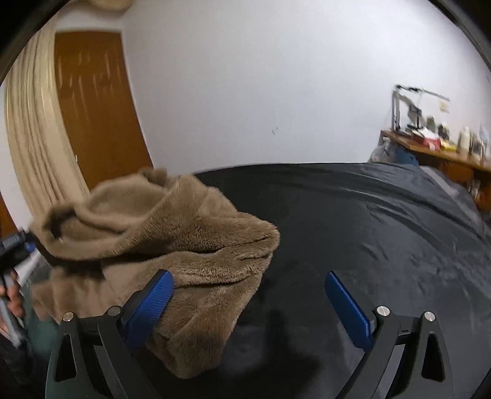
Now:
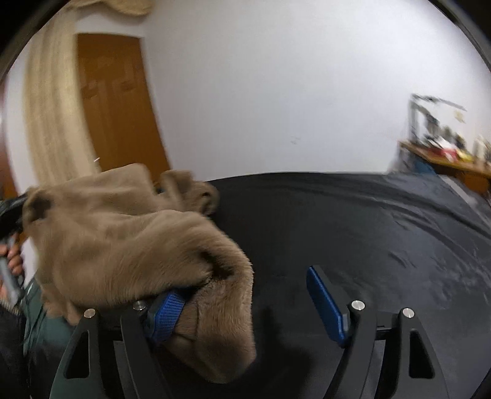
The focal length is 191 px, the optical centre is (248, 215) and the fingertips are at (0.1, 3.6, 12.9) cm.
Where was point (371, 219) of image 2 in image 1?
[345, 211]
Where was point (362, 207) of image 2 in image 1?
[336, 199]
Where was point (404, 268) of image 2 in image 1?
[376, 261]
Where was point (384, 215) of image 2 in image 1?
[359, 207]
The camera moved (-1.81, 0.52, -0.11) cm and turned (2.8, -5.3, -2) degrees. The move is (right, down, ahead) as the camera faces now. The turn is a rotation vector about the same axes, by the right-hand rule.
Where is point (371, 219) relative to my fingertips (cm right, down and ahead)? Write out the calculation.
Same point in image 1: (345, 211)
Lens distortion: too large to triangulate
Depth by eye ≈ 21.5 cm
Right of the camera ≈ 16.2 cm
Down from the camera ≈ 0.4 cm
From the fingertips = (right, down, depth) - fingertips = (16.2, 0.4, 21.5) - (0.1, 3.6, 12.9) = (16.1, -3.2, 8.6) cm
Between the fingers? no
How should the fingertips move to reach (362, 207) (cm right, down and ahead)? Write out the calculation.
Same point in image 1: (336, 199)
Lens distortion: too large to triangulate
Depth by eye ≈ 23.6 cm
Right of the camera ≈ 16.1 cm
Down from the camera ≈ -1.2 cm
From the fingertips = (right, down, depth) - fingertips = (16.1, -1.2, 23.6) - (0.1, 3.6, 12.9) = (16.0, -4.8, 10.7) cm
Between the fingers? no
